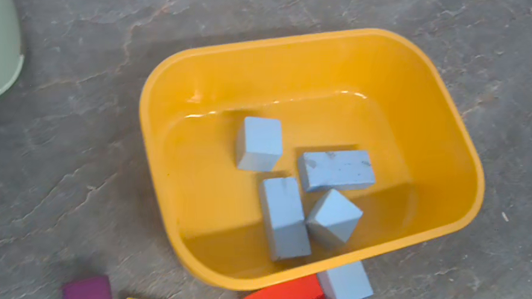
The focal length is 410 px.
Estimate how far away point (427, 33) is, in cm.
43.6
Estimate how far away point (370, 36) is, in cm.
32.8
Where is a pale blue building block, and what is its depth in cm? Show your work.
Location: (288, 242)
Edges: (276, 178), (291, 257)
Apparent span = sqrt((291 - 276)**2 + (257 - 178)**2) = 80 px
Actual span ~ 5.9 cm
Distance from the camera = focal length * actual span / apparent span = 410 * 5.9 / 80 = 30.2 cm
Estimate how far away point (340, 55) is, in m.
0.34
